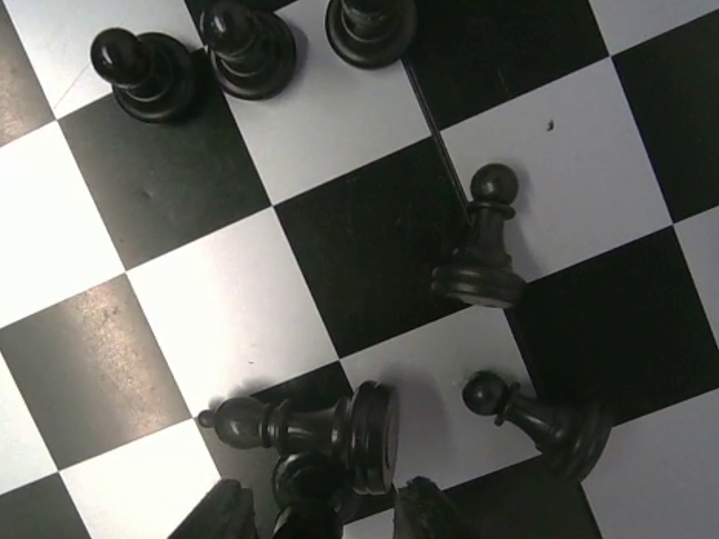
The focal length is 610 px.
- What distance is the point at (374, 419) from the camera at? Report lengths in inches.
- 4 inches
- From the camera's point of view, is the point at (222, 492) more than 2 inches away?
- Yes
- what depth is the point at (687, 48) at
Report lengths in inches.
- 4 inches
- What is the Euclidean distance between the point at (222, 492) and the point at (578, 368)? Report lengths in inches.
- 3 inches
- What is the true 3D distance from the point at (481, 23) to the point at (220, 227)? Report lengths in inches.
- 2 inches
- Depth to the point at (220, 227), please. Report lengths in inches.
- 4 inches
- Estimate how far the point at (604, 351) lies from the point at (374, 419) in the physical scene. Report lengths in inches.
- 2 inches
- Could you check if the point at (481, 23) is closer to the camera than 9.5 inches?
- Yes
